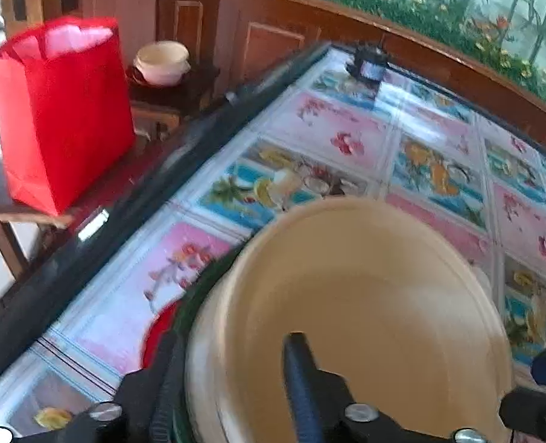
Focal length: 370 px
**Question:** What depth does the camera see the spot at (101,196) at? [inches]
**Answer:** 11.2 in.

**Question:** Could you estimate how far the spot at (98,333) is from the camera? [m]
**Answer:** 0.201 m.

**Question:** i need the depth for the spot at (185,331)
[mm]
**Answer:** 132 mm.

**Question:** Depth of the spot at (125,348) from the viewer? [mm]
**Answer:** 199 mm.

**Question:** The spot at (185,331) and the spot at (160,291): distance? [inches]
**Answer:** 4.3 in.

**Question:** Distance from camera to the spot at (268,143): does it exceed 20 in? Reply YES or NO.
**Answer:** NO.

